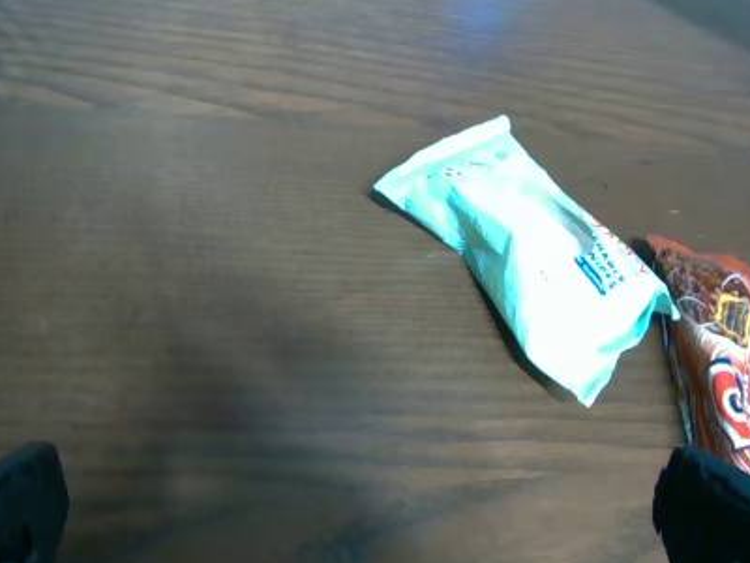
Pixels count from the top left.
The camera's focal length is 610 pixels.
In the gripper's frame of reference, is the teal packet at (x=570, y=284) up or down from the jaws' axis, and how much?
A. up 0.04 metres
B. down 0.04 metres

B

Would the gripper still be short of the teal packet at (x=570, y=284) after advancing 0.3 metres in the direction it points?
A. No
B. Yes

A

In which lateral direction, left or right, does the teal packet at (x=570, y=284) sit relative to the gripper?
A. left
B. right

B

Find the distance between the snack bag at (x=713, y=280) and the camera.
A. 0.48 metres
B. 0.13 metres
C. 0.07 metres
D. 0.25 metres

D

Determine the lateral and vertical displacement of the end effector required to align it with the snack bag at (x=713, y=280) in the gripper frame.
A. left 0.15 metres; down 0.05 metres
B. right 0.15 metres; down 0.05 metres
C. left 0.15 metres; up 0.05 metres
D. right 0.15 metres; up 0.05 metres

B

